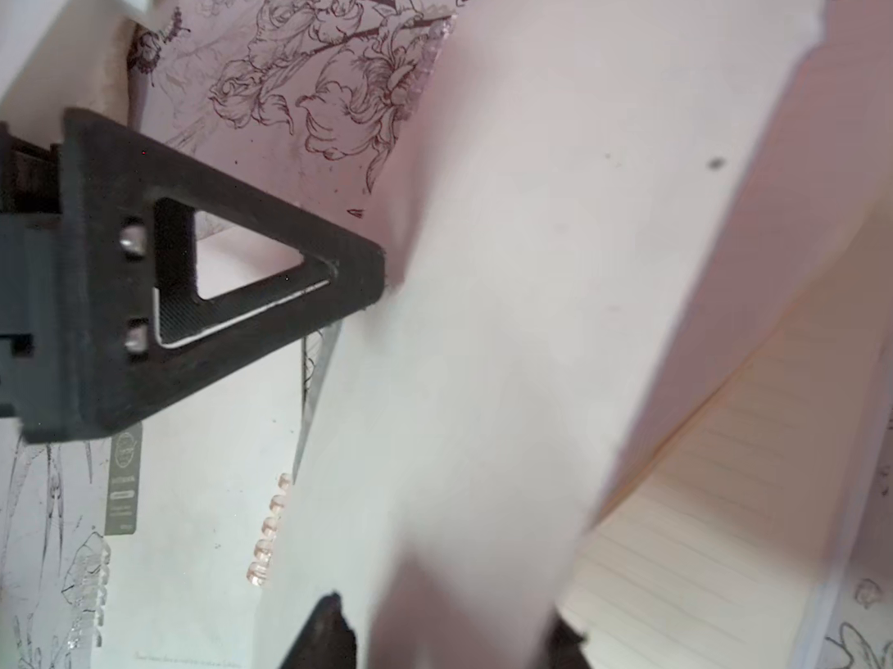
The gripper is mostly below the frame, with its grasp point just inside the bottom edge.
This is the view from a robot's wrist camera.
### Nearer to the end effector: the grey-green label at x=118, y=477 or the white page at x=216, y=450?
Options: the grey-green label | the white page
the white page

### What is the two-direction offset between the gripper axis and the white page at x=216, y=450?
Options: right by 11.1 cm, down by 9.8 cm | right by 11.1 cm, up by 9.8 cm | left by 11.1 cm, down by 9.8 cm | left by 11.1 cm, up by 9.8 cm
left by 11.1 cm, down by 9.8 cm

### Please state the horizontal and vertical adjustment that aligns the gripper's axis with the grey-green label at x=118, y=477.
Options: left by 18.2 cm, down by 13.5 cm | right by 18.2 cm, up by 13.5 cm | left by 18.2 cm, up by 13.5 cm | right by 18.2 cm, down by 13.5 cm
left by 18.2 cm, down by 13.5 cm

